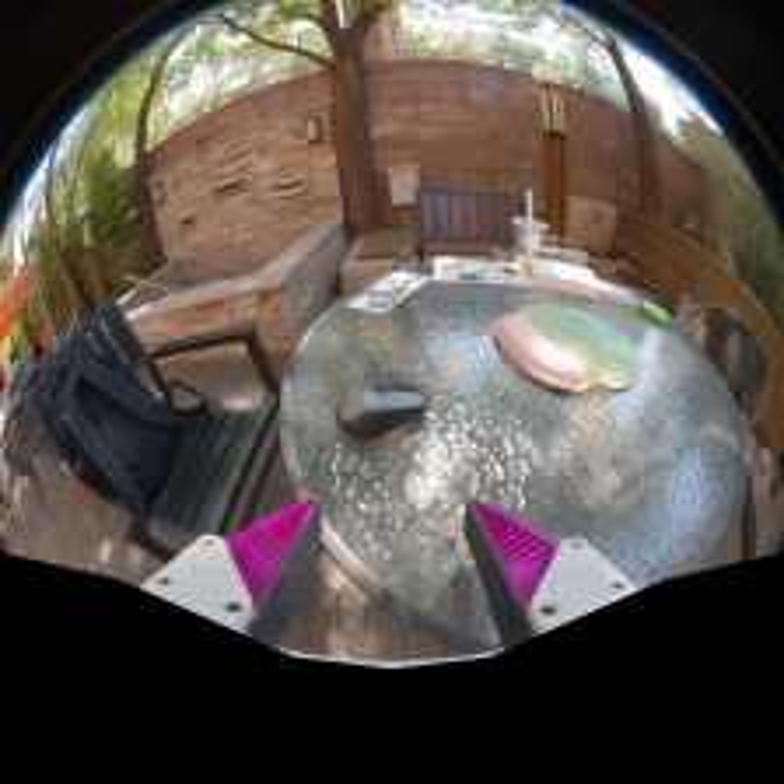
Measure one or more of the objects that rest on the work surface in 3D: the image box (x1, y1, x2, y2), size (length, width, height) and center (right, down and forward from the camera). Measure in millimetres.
1. black computer mouse: [336, 378, 427, 441]; [85, 45, 35]; [-11, 18, 310] mm

